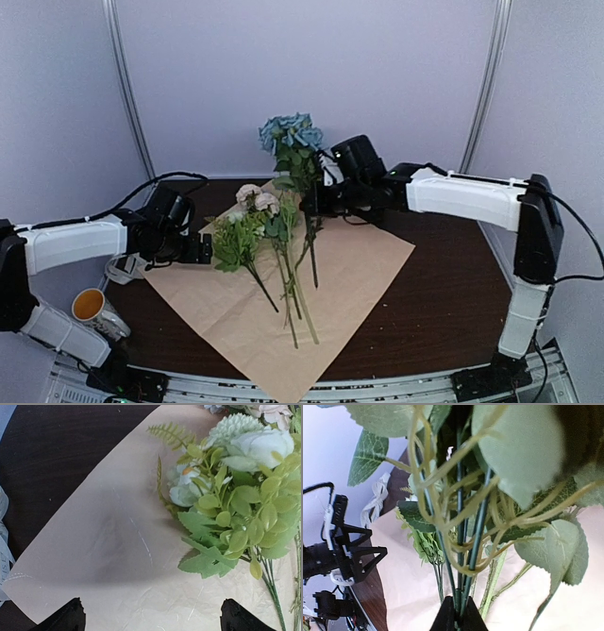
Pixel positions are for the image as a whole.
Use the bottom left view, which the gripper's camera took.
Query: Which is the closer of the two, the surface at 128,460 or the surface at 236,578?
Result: surface at 236,578
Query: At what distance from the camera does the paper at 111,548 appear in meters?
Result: 0.176
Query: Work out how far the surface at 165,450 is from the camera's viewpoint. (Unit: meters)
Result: 0.205
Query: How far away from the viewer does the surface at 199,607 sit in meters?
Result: 0.166
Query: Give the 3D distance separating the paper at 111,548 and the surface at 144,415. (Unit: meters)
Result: 0.191
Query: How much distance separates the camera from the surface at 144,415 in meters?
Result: 0.220
